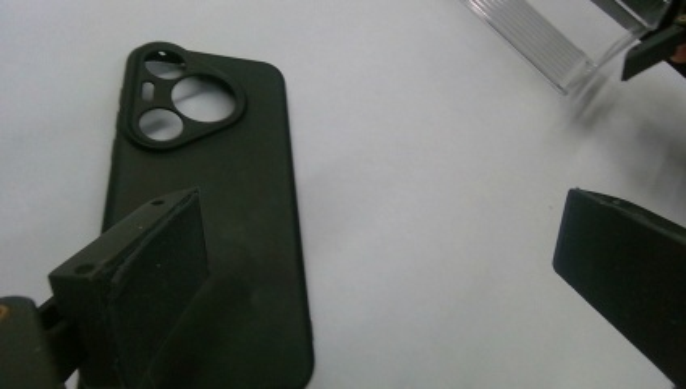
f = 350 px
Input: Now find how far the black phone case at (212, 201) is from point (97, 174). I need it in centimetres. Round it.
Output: Roughly 5cm.
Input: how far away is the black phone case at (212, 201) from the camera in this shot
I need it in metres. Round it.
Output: The black phone case at (212, 201) sits about 0.15m away.
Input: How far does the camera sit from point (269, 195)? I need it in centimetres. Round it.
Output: Roughly 16cm.
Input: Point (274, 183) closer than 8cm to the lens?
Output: no
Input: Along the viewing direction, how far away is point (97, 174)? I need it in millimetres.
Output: 148mm.
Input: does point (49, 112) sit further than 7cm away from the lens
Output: yes
